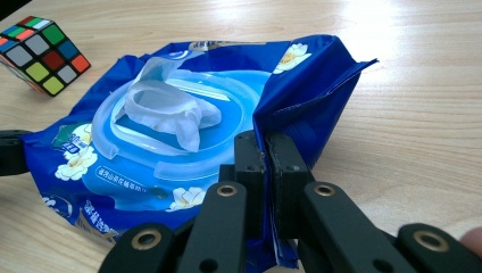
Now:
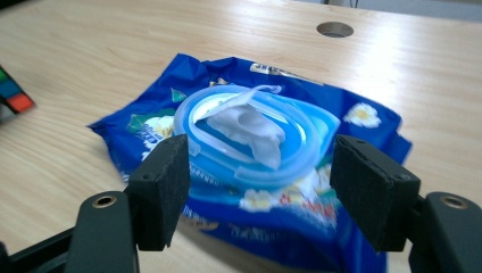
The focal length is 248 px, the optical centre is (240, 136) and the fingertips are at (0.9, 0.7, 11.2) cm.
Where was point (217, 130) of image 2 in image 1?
[141, 123]
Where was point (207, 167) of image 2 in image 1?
[127, 171]
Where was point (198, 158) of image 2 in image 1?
[117, 161]
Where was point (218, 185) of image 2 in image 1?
[144, 190]
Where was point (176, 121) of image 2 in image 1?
[94, 122]
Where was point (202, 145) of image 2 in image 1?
[123, 144]
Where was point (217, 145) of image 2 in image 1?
[140, 141]
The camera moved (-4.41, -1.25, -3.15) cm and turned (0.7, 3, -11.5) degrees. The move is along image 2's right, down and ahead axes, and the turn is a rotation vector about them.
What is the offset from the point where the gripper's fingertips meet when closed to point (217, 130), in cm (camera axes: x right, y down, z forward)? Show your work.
In image 1: (141, 123)
Lens distortion: small
With the camera's turn undone = (141, 123) rotated by (-0.7, -3, 11.5) degrees = (130, 105)
Disparity in x = 130 − 217 = -87 px
Pixels from centre = 130 − 240 = -110 px
Depth = (focal length × move right − pixels from centre × move ahead) / disparity = (248 × (-4.41) − (-110) × (-3.15)) / (-87) = (-1093.68 − 346.5) / (-87) = -1440.18 / (-87) = 16.6 cm
Right of the camera = (x − centre x) × depth / focal length = (217 − 240) × 16.6 / 248 = -1.5 cm
Down from the camera = (y − centre y) × depth / focal length = (130 − 136) × 16.6 / 248 = -0.4 cm
From the fingertips = (right, down, depth) − fingertips = (-1.5, -0.4, 16.6) − (0.9, 0.7, 11.2) = (-2.4, -1.1, 5.4) cm
Between the fingers? no
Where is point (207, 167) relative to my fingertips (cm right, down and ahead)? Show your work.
In image 1: (127, 171)
Lens distortion: small
With the camera's turn undone = (127, 171) rotated by (-0.7, -3, 11.5) degrees = (106, 150)
Disparity in x = 106 − 207 = -101 px
Pixels from centre = 106 − 240 = -134 px
Depth = (focal length × move right − pixels from centre × move ahead) / disparity = (248 × (-4.41) − (-134) × (-3.15)) / (-101) = (-1093.68 − 422.1) / (-101) = -1515.78 / (-101) = 15.0 cm
Right of the camera = (x − centre x) × depth / focal length = (207 − 240) × 15.0 / 248 = -2.0 cm
Down from the camera = (y − centre y) × depth / focal length = (167 − 136) × 15.0 / 248 = 1.9 cm
From the fingertips = (right, down, depth) − fingertips = (-2.0, 1.9, 15.0) − (0.9, 0.7, 11.2) = (-2.9, 1.2, 3.8) cm
Between the fingers? no
